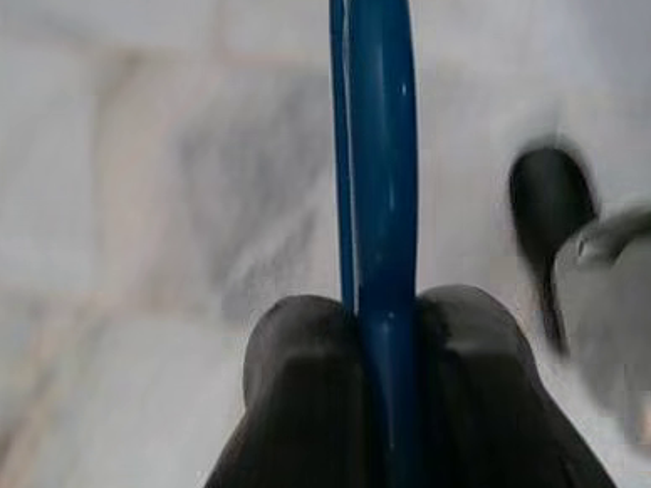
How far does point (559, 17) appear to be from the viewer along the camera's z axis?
57.9 cm

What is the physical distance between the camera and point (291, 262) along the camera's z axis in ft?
2.12

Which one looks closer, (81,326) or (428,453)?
(428,453)

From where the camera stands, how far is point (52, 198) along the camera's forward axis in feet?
2.25

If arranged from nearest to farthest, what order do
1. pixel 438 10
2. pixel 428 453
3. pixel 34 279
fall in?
pixel 428 453
pixel 438 10
pixel 34 279

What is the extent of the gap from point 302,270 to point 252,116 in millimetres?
151

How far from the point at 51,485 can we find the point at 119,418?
0.11m

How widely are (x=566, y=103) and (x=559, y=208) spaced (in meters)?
0.10

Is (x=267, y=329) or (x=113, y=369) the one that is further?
(x=113, y=369)

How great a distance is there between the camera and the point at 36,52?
675mm

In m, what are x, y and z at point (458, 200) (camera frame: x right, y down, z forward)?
(0.120, -0.038, 0.612)

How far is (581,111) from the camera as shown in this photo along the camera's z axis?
0.59 metres

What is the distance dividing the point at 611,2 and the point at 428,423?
0.59 meters

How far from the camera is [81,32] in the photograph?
26.04 inches

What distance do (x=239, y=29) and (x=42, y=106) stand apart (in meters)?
0.21

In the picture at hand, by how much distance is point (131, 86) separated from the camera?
656mm

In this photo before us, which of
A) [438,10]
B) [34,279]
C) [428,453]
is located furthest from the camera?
[34,279]

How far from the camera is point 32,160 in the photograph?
68.8 centimetres

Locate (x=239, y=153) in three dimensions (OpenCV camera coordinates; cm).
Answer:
(-8.1, -8.4, 64.4)

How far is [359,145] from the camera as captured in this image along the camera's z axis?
8.4cm

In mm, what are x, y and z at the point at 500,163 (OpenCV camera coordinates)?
(155, -70, 602)

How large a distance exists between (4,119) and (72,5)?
5.30 inches

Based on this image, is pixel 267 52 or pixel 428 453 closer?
pixel 428 453
